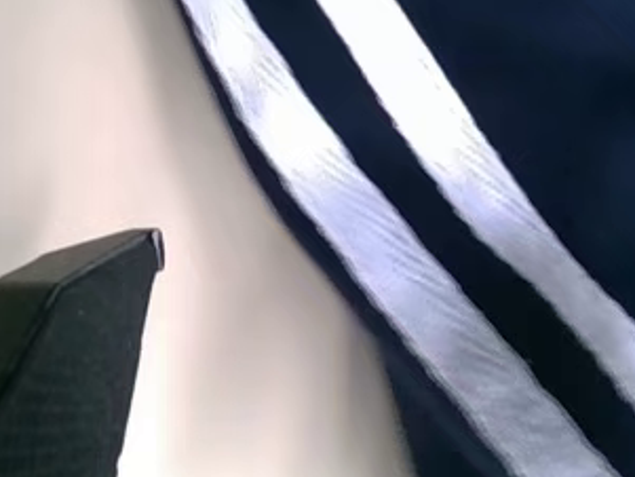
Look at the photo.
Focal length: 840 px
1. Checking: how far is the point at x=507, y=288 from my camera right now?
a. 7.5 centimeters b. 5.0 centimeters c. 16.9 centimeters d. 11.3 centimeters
d. 11.3 centimeters
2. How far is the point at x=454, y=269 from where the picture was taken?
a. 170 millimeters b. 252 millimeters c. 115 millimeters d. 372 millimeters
c. 115 millimeters
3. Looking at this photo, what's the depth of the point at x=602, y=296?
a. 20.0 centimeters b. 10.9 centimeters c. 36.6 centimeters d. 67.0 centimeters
b. 10.9 centimeters
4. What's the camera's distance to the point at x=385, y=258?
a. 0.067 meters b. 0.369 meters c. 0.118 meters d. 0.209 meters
c. 0.118 meters
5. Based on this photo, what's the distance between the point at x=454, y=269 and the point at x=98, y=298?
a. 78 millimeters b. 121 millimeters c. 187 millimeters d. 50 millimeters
d. 50 millimeters
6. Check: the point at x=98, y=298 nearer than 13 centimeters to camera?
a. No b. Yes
b. Yes
